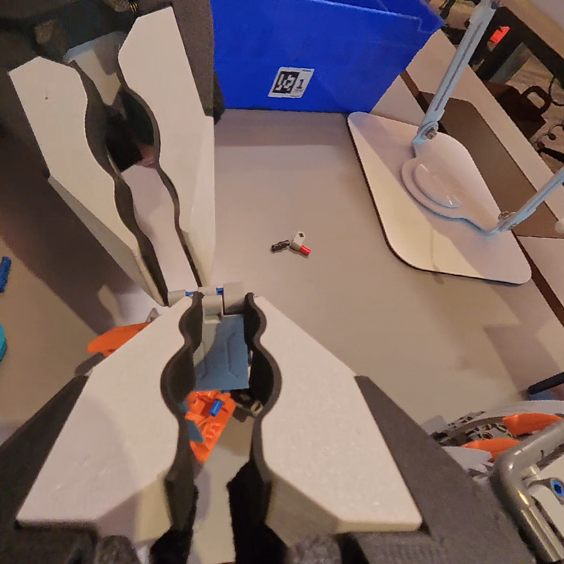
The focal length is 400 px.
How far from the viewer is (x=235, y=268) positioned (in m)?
0.299

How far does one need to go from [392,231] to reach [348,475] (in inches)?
13.71

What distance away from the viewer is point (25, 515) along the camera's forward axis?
0.053 meters

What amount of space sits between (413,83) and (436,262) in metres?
0.342

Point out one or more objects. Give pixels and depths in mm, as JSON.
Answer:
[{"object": "tabletop", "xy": [335, 190], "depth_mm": 407}]

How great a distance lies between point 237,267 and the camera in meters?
0.301

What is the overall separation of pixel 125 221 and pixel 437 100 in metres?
0.416

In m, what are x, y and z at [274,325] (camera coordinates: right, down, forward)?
(-0.003, 0.013, 0.112)

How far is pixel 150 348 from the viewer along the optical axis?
96 millimetres

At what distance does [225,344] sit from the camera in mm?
149

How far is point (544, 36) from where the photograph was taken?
34.5cm

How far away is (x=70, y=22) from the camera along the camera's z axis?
15.3 centimetres

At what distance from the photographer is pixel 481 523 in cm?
6.4

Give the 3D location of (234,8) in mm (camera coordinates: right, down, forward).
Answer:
(-41, -205, 332)

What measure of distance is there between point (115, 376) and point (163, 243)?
21.2 cm
